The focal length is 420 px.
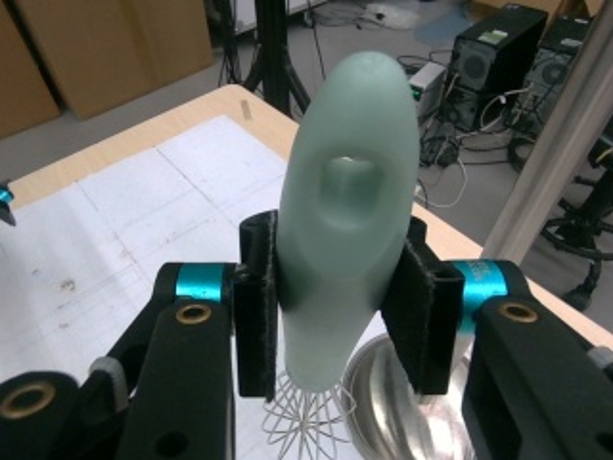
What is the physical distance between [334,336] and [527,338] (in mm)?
53

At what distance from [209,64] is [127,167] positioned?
1726 mm

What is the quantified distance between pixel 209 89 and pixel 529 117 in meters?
1.41

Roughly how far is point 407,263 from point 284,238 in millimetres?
26

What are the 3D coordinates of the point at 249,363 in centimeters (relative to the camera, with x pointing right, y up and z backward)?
(-1.2, -2.7, -8.4)

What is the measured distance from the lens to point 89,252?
1.692 ft

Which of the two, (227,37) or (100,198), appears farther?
(227,37)

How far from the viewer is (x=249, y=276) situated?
80mm

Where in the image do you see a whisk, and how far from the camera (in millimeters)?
[343,209], 79 millimeters

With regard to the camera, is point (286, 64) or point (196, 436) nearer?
point (196, 436)

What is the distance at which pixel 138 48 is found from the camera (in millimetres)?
1835

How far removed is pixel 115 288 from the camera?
0.48 m

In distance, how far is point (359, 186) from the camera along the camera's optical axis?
0.258 feet

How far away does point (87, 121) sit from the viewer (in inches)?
72.32

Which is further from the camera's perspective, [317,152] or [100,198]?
[100,198]

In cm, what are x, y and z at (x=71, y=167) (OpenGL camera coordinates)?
(-38.0, 10.1, -65.2)

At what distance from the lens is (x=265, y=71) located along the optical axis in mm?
1549

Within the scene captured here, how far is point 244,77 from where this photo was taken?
2067mm
